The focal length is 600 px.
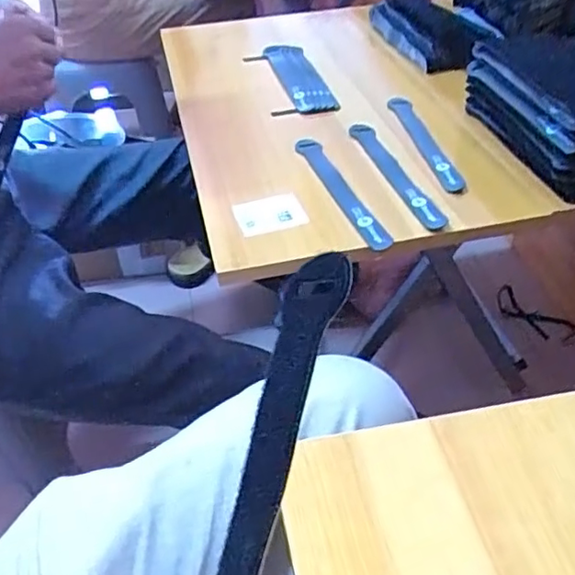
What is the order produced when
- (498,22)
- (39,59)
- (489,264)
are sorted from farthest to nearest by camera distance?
1. (489,264)
2. (498,22)
3. (39,59)

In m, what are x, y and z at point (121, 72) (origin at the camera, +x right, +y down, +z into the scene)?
(-0.400, -0.519, 1.459)

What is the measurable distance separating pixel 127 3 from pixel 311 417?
1262 millimetres

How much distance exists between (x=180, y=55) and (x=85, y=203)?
31.2cm

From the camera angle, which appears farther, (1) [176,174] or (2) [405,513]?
(1) [176,174]

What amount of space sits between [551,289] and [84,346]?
87.3cm

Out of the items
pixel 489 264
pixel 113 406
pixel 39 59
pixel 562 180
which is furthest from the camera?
pixel 489 264

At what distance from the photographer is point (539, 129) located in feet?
1.880

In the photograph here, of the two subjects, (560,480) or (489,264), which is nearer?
(560,480)

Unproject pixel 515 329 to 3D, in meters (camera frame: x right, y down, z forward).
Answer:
(0.446, 0.082, 1.183)

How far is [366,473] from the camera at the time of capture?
1.129 ft

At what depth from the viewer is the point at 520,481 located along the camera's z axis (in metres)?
0.341

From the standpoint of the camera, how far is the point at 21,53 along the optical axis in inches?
24.39

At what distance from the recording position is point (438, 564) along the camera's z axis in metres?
0.310

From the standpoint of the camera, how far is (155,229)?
1009mm

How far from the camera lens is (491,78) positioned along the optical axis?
64.7 centimetres

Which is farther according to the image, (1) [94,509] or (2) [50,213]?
(2) [50,213]

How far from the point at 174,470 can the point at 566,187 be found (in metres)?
0.427

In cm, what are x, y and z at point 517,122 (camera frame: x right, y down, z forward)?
(23.1, -16.5, 60.7)

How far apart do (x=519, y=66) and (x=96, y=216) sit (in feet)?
2.088

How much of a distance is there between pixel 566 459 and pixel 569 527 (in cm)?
4.2

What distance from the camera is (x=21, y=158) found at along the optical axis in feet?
2.857

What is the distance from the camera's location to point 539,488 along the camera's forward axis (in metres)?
0.339
